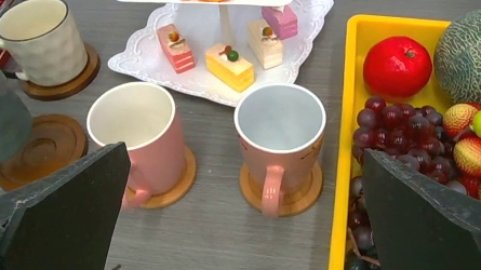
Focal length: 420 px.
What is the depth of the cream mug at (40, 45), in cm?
52.6
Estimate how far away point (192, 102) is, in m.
0.54
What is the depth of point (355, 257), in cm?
34.9
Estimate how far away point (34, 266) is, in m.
0.09
